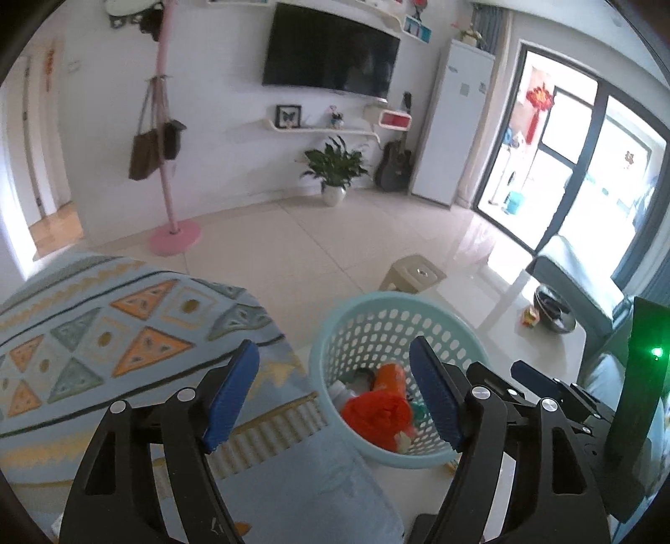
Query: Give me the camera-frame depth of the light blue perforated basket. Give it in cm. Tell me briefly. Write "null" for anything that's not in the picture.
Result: Close to 39.0 centimeters.
